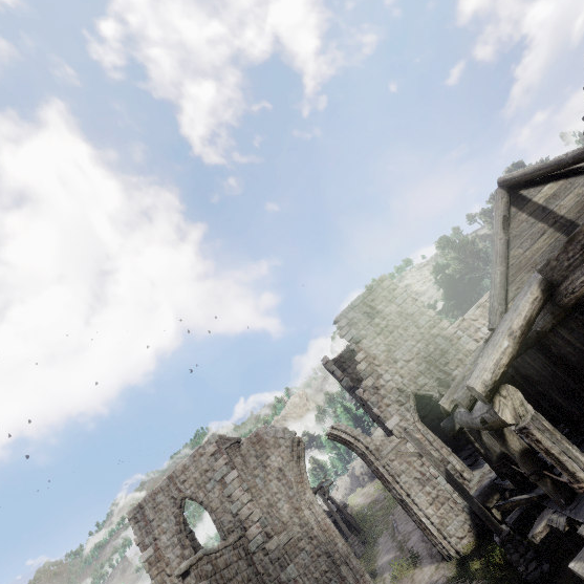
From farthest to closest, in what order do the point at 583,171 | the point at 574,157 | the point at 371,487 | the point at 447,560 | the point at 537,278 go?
the point at 371,487 > the point at 447,560 > the point at 583,171 > the point at 574,157 > the point at 537,278

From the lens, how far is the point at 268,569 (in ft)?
48.1

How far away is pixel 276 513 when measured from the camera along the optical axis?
626 inches

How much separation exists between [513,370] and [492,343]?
4.89m

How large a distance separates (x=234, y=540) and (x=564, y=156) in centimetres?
1884

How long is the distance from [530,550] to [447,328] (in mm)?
9787

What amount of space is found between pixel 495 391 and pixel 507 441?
2.38m

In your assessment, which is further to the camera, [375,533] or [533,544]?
[375,533]

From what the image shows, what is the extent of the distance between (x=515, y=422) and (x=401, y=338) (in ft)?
41.9

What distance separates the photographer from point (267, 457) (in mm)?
17091

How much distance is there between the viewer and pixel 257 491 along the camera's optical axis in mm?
16355

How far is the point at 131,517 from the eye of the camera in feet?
56.1

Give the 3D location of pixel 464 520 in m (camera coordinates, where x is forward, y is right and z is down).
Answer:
(14.15, 7.10, 9.40)

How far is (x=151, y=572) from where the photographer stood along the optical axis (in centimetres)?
1578

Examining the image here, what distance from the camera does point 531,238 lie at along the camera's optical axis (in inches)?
439

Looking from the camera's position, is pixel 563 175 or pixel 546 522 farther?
pixel 563 175

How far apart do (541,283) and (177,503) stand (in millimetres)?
18231

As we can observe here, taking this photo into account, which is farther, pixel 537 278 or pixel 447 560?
pixel 447 560

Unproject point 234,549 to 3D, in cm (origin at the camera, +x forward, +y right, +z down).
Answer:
(1422, -245, 1090)

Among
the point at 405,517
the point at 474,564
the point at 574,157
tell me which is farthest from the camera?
the point at 405,517

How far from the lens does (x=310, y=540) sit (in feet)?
49.5

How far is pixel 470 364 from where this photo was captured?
999 cm

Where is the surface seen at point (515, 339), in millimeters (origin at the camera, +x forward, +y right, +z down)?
(5855, 3796, 803)
